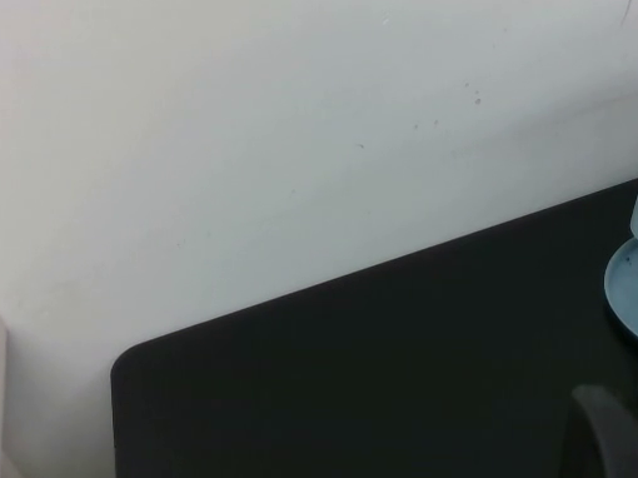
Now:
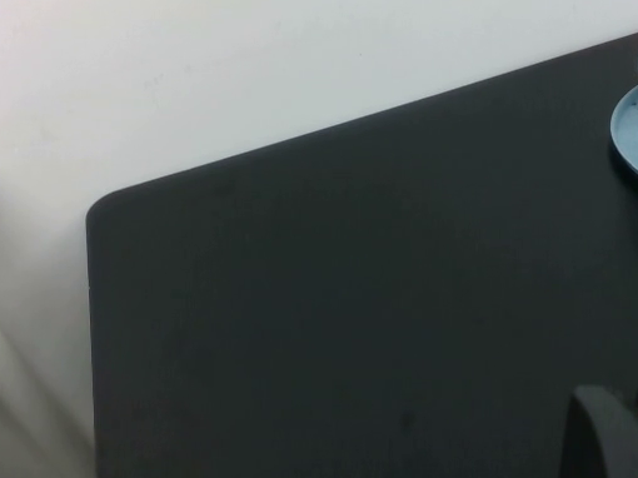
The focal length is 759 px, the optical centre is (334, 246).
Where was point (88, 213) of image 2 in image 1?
[113, 365]
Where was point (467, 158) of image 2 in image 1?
[471, 312]
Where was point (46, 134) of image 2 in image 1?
[76, 298]
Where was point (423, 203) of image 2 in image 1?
[431, 360]
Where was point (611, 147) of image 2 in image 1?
[605, 305]
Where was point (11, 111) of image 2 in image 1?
[44, 280]
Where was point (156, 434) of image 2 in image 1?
out of view
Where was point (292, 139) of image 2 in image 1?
[305, 289]
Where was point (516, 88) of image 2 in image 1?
[514, 238]
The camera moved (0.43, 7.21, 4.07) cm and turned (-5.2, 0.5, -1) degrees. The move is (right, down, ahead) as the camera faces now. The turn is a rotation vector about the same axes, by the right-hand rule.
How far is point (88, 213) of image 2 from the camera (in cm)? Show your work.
Same point in image 1: (113, 365)
Lens distortion: small
Without the rotation = (113, 365) rotated by (5.2, -0.5, 1) degrees = (107, 292)
Shift in y = 292 - 213 = 79 px
Pixels from centre = 292 - 246 = 46 px
Depth = (focal length · move down - pixels from centre · move ahead) / shift = (759 · 7.21 - 46 · 4.07) / 79 = (5472.39 - 187.22) / 79 = 5285.17 / 79 = 66.9 cm
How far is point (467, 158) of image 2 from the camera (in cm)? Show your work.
Same point in image 1: (471, 312)
Lens distortion: small
Without the rotation = (471, 312) rotated by (5.2, -0.5, 1) degrees = (463, 245)
Shift in y = 245 - 158 = 87 px
Pixels from centre = 245 - 246 = -1 px
Depth = (focal length · move down - pixels from centre · move ahead) / shift = (759 · 7.21 - (-1) · 4.07) / 87 = (5472.39 - (-4.07)) / 87 = 5476.46 / 87 = 62.9 cm
